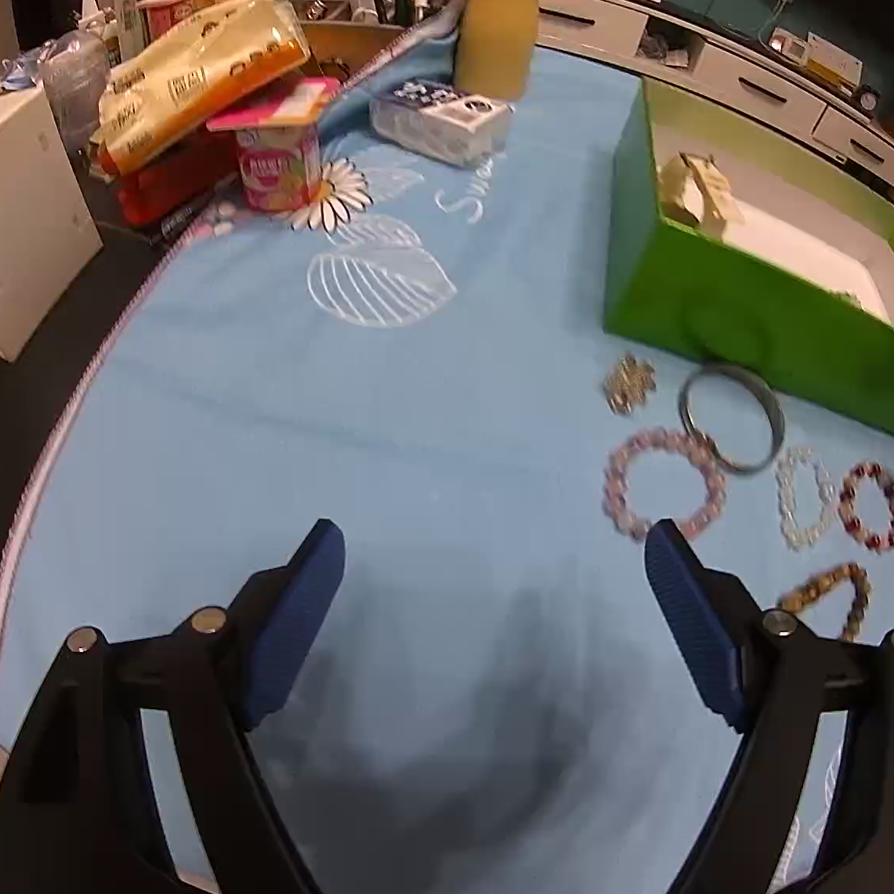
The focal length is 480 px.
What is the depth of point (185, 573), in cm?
14.3
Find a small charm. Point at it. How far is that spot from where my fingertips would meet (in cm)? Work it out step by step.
Where the fingertips would meet: at (491, 523), depth ≈ 13.1 cm
Small charm: at (630, 379), depth ≈ 20.8 cm
Forward = object depth - fingertip depth = 20.8 - 13.1 = 7.7 cm
Right of the fingertips ≈ 6.1 cm
Down from the fingertips ≈ -4.3 cm
Distance = √(forward² + right² + down²) = √(7.7² + 6.1² + (-4.3)²) = 10.7 cm
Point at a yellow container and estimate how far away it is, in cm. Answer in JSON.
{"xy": [499, 19], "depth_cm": 30.6}
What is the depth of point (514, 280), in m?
0.24
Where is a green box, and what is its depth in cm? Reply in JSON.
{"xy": [690, 294], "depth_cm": 20.2}
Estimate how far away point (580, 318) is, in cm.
23.9
